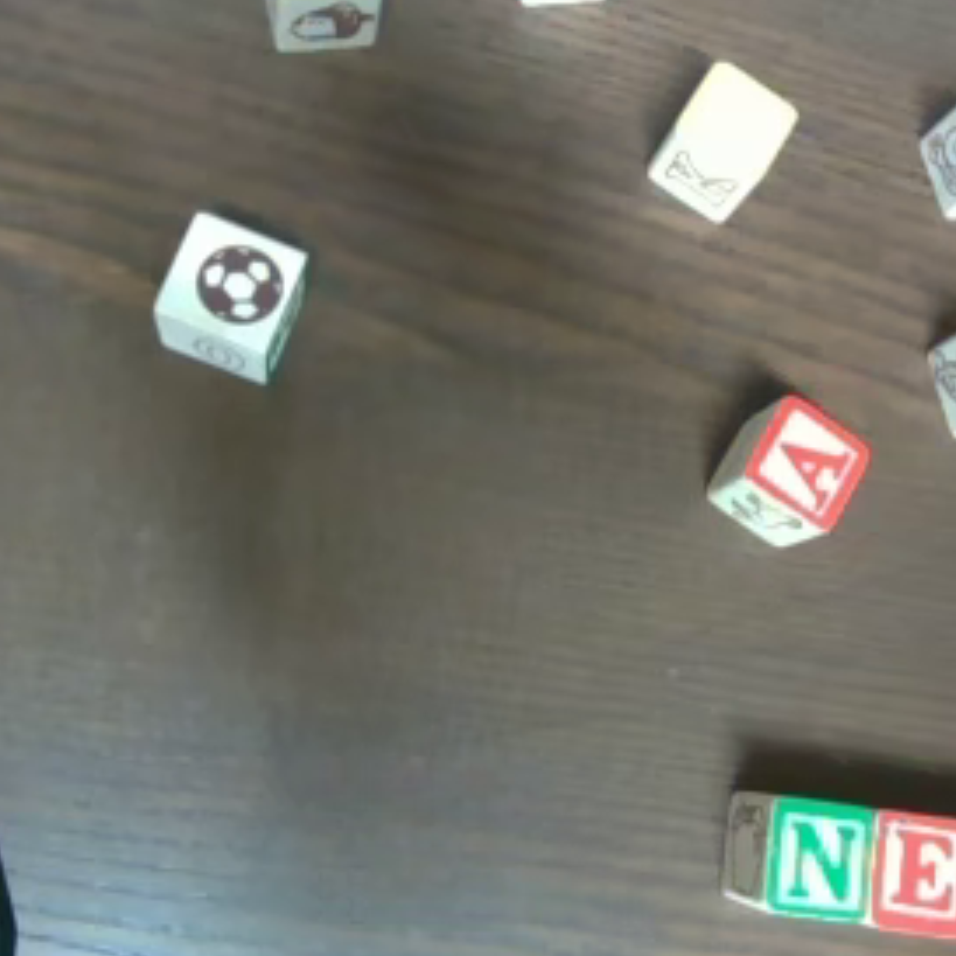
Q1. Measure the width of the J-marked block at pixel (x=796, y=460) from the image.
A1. That'd be about 34 mm.

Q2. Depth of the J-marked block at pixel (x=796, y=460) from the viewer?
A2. Depth: 317 mm.

